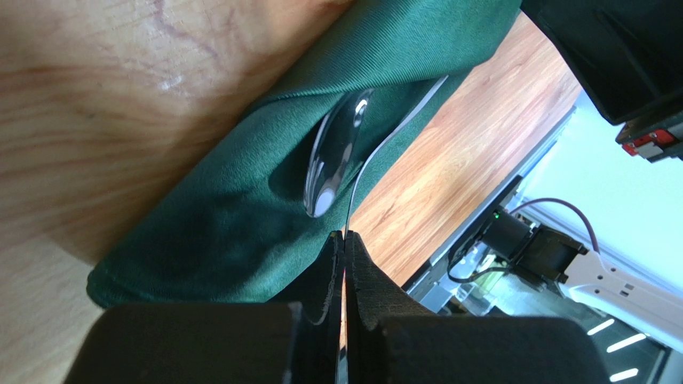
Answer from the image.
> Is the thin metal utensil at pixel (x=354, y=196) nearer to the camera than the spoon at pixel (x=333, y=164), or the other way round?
The spoon
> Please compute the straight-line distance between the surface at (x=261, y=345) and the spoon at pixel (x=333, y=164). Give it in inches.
4.1 inches
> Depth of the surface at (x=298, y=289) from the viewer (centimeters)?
8.4 centimeters
